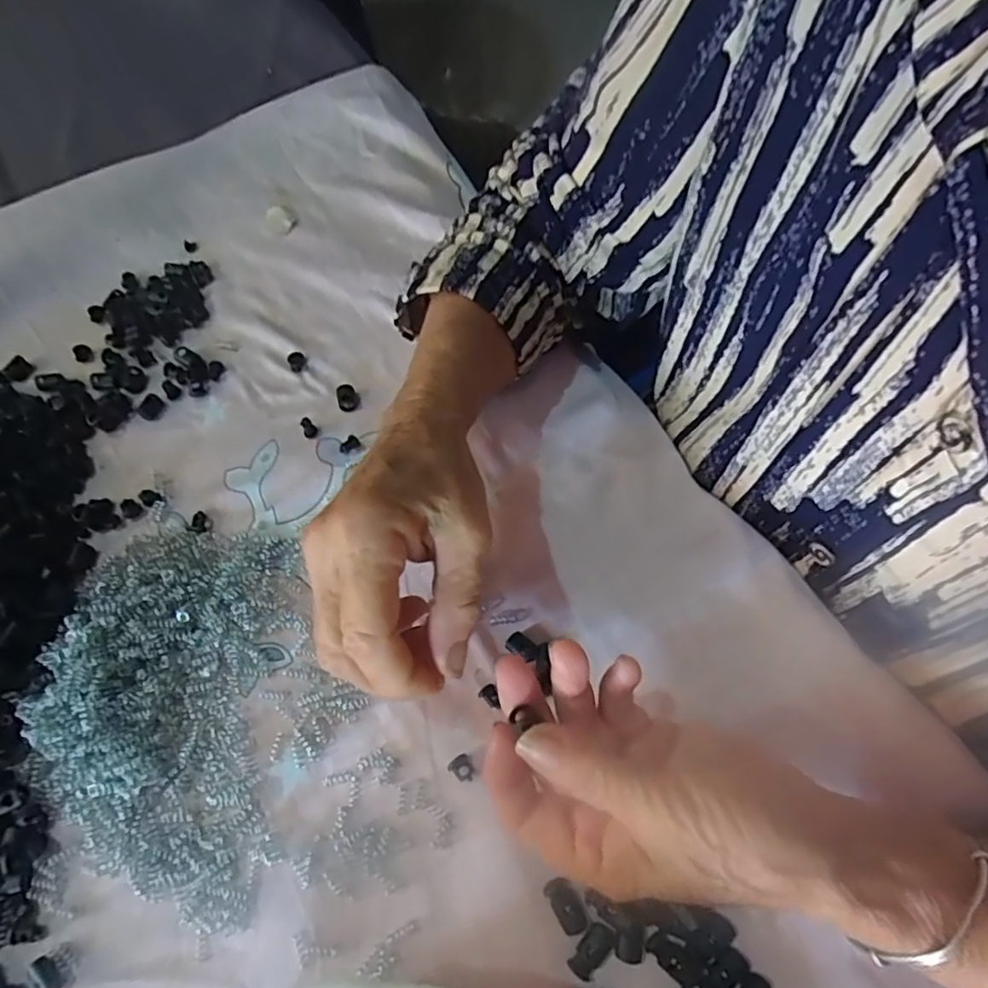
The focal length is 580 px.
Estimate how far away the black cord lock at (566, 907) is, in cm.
24.3
